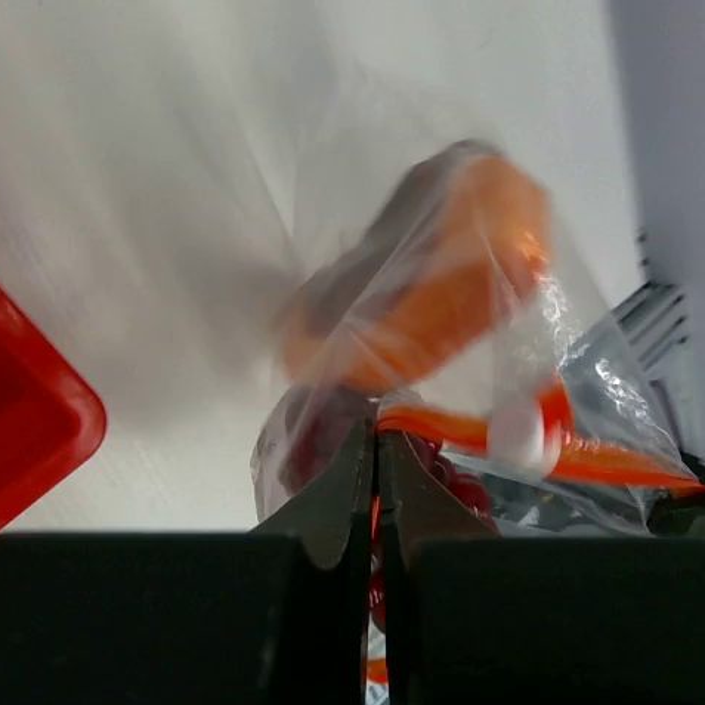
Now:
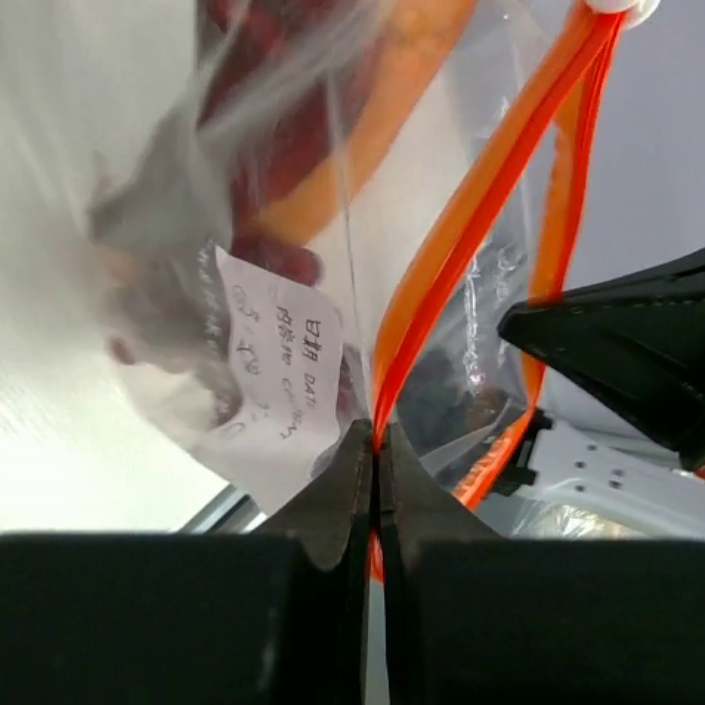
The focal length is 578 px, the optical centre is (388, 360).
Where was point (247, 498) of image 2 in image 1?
hidden
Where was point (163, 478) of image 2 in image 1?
hidden
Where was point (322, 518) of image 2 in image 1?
on the gripper
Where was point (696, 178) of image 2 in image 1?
out of view
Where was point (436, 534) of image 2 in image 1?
on the gripper
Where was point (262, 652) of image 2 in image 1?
on the gripper
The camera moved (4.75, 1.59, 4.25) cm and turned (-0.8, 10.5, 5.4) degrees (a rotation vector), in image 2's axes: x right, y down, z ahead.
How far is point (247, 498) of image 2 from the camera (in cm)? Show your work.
In image 1: hidden, so can't triangulate
Depth ≈ 44.2 cm
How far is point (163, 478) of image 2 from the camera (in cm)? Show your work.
In image 1: hidden, so can't triangulate
Depth ≈ 38.4 cm
